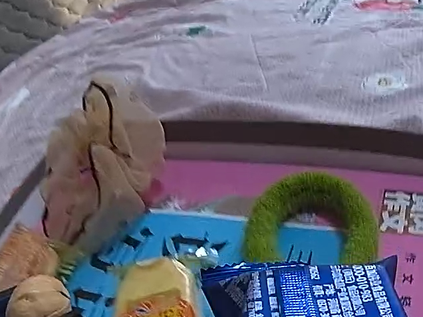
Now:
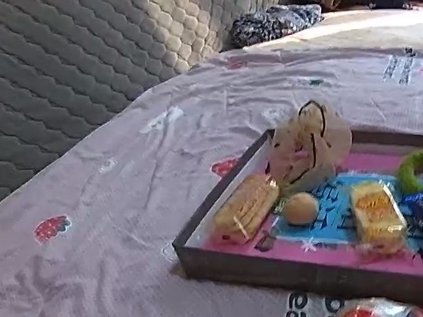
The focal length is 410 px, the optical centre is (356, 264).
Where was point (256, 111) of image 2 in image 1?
hidden
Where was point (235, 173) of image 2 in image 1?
[3, 225]
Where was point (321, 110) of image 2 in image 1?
[108, 99]
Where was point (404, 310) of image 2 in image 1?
out of view
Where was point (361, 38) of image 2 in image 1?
out of view
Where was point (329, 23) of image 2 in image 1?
out of view
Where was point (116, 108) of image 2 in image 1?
out of view
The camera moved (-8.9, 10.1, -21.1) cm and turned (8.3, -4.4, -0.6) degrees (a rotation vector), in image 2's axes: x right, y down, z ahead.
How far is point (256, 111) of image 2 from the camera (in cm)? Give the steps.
Same point in image 1: hidden, so can't triangulate
Depth by eye ≈ 59.9 cm
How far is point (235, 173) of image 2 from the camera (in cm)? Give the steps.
Same point in image 1: (3, 225)
Lens distortion: too large to triangulate
Depth by eye ≈ 43.3 cm
